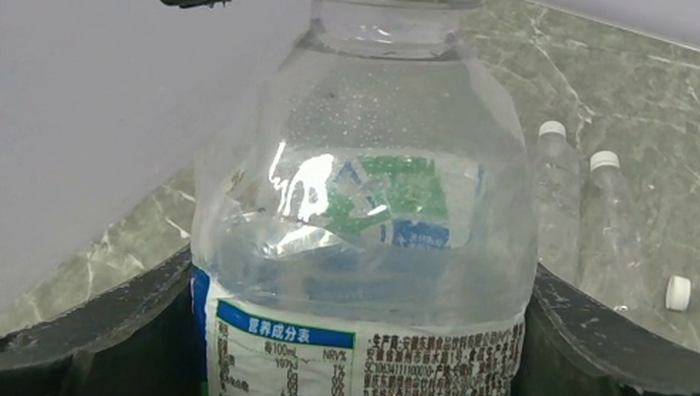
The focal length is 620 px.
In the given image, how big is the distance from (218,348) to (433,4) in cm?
6.0

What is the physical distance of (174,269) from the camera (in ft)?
0.37

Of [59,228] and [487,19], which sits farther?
[487,19]

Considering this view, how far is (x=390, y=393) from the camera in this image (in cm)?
8.9

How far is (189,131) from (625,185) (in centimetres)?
52.7

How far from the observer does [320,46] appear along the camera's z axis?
0.10 metres

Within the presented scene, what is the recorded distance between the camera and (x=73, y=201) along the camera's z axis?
0.71 metres

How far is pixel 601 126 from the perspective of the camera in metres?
0.72

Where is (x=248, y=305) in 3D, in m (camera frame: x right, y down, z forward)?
(-0.014, 0.015, 0.090)

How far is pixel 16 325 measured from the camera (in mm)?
684

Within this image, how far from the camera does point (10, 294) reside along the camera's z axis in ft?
2.31

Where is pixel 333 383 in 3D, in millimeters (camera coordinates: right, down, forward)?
(-2, 26, 89)

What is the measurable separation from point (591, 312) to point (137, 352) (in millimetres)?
65

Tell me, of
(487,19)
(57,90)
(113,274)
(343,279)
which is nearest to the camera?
(343,279)

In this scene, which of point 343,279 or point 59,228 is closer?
point 343,279

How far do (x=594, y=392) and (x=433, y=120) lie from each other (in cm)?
4.4

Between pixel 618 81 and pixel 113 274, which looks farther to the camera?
pixel 618 81

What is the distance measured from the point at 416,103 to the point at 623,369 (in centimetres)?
4.6

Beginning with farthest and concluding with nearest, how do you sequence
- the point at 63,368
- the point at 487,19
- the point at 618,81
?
the point at 487,19
the point at 618,81
the point at 63,368

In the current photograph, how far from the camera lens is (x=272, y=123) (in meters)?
0.09

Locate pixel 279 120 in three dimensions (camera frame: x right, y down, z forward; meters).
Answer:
(-0.010, -0.012, 0.093)

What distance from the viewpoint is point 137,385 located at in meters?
0.08

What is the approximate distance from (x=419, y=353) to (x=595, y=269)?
562mm
